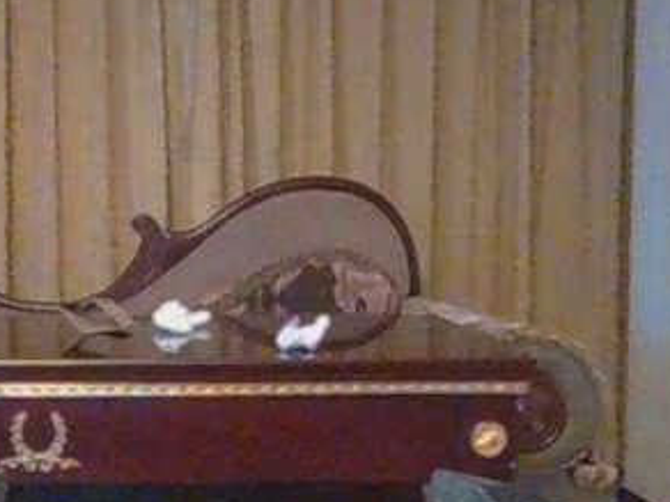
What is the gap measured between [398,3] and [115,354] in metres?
2.441

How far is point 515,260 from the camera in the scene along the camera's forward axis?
10.936 ft

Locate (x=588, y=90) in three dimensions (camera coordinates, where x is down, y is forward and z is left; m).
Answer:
(-0.565, 3.389, -0.875)

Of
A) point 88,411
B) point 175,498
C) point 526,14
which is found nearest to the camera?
point 88,411

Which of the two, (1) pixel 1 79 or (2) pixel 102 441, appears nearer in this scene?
(2) pixel 102 441

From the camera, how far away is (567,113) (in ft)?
11.085

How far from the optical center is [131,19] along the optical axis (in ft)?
10.037

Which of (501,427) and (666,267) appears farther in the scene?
(666,267)

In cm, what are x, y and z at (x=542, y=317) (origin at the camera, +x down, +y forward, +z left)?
(24.1, 337.2, -72.4)

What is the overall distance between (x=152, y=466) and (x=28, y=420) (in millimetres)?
157

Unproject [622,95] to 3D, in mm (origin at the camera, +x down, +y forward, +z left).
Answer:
(-548, 3402, -994)

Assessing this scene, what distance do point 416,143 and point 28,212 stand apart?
1.389 meters

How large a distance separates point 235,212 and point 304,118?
2.212ft

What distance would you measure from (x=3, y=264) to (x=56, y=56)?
29.63 inches

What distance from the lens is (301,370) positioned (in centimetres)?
106.2

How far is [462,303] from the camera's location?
332.7 cm

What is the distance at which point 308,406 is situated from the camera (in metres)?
1.065

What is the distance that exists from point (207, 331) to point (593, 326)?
242.9 cm

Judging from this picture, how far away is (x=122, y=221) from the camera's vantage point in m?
3.078

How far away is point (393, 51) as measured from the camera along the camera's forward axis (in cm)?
325.8

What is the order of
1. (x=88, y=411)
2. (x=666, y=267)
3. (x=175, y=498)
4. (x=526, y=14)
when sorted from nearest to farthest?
(x=88, y=411), (x=175, y=498), (x=666, y=267), (x=526, y=14)

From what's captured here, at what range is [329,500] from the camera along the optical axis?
1490 mm
